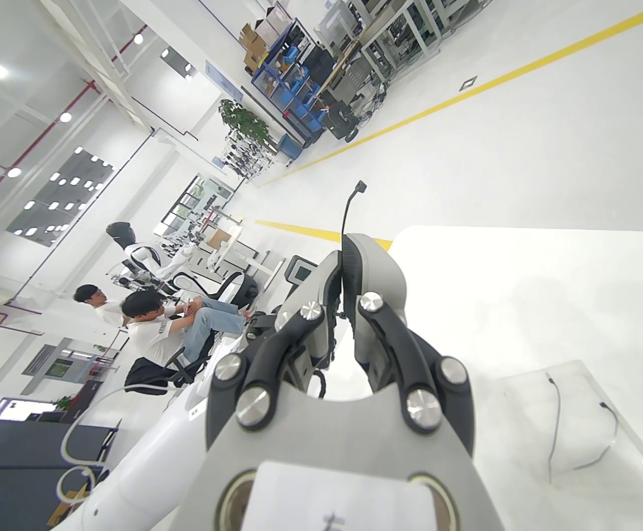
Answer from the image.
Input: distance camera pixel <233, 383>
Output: 0.07 meters
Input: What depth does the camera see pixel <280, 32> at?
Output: 3.97 meters
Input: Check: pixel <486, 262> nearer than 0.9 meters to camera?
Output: Yes
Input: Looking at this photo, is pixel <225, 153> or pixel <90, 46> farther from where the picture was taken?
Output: Pixel <225, 153>
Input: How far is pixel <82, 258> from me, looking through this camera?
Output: 4.92 meters
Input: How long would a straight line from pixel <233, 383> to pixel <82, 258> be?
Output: 7.45 meters
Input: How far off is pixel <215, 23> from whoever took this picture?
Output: 4.02 meters
